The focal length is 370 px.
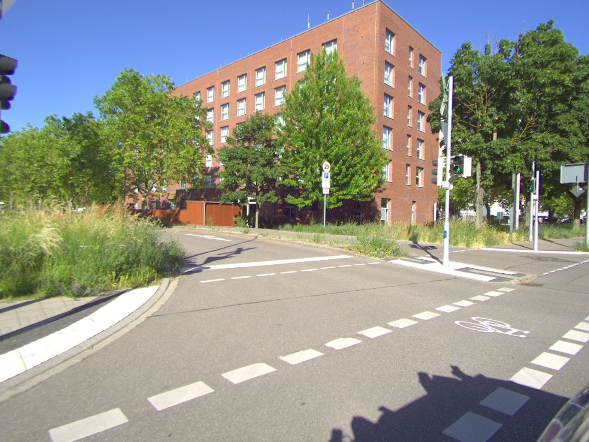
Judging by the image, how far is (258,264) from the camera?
9584mm

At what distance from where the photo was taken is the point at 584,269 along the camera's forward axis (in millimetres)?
11053

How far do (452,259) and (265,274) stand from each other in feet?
22.9

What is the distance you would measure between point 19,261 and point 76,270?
1099mm

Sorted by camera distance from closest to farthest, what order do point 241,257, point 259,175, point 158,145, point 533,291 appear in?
point 533,291
point 241,257
point 259,175
point 158,145

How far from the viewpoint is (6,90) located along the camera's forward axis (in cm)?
370

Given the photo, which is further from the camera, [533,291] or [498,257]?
[498,257]

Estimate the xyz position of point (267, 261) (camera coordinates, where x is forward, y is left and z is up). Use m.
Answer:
(10.10, 0.75, -1.06)

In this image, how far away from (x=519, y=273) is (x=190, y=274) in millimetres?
8500

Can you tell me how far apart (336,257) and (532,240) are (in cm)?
1416

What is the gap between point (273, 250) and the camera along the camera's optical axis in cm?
1232

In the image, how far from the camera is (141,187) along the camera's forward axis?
3864 cm

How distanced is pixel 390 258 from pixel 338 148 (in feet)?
48.1

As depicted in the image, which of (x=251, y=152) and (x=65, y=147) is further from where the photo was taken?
(x=65, y=147)

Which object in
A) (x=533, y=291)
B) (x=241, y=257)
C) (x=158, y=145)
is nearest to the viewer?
(x=533, y=291)

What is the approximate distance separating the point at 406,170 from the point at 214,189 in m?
22.6

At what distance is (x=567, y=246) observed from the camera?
59.4 ft

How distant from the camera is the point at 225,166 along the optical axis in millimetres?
30559

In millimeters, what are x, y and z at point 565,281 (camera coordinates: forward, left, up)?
(9055, -6400, -1381)

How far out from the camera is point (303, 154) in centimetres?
2726

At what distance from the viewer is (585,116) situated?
2260cm

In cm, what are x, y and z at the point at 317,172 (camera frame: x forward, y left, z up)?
(2485, -155, 310)

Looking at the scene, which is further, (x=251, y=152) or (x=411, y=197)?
(x=411, y=197)
